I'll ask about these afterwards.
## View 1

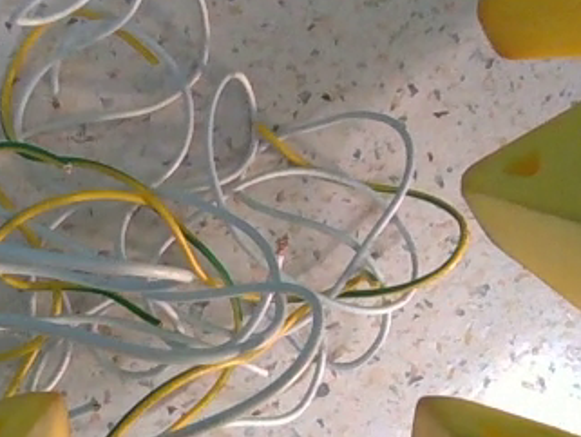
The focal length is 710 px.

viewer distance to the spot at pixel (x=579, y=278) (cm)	9.2
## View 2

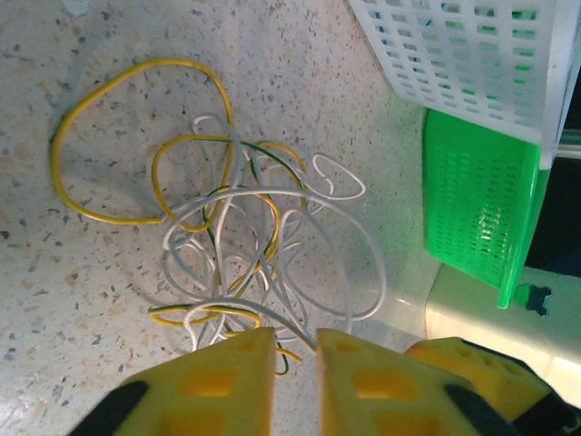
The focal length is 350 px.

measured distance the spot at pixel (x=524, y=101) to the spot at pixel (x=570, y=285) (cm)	39.8
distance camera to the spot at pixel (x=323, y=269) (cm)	23.5
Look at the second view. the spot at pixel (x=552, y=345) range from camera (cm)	40.7
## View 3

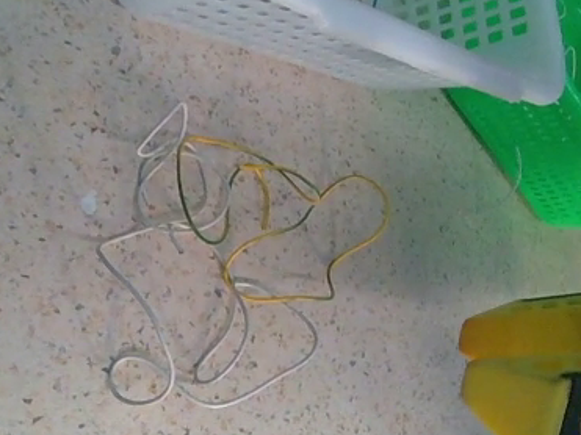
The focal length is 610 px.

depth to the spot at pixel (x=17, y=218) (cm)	22.3
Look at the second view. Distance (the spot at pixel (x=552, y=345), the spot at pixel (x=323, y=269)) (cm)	35.0
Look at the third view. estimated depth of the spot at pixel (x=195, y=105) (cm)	28.9
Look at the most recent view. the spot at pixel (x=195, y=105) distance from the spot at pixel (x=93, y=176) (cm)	6.6
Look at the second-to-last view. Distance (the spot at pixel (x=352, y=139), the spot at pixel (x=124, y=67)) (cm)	15.2
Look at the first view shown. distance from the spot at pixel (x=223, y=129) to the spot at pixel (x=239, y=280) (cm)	3.7
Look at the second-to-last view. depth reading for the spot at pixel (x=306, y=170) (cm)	19.5
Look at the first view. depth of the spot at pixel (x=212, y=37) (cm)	17.5
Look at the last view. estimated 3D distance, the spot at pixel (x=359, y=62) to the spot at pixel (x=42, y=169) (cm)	16.6
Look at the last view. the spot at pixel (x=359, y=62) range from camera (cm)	31.3
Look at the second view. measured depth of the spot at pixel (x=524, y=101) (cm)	16.7
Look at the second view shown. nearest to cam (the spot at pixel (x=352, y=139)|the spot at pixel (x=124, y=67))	spot at pixel (x=124, y=67)
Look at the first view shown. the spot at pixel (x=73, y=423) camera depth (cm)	16.0
